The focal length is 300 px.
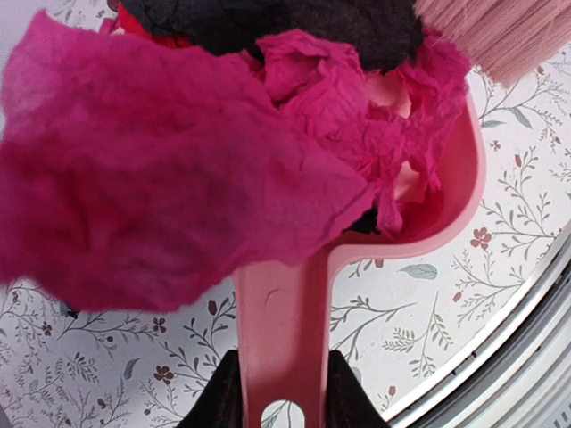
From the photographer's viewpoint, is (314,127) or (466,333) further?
(466,333)

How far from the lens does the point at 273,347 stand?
0.256 feet

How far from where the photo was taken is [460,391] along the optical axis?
200 mm

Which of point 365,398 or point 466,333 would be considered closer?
point 365,398

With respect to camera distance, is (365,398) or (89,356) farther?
(89,356)

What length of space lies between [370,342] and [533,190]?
189 mm

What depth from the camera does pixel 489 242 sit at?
0.200m

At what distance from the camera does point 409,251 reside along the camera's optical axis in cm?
7.9

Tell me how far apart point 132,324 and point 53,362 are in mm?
144

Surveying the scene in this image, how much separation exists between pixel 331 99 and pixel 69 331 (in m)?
0.332

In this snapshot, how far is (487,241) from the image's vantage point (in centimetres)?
20.1

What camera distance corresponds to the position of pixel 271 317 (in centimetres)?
7.9

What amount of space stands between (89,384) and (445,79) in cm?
37.2

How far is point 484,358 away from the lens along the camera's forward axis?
201 millimetres

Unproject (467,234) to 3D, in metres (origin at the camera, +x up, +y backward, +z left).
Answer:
(-0.019, -0.205, -0.142)

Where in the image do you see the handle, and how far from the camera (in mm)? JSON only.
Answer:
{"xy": [281, 330], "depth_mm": 79}

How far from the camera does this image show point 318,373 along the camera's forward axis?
75 millimetres

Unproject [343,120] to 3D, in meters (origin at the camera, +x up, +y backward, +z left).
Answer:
(0.023, -0.074, -0.015)
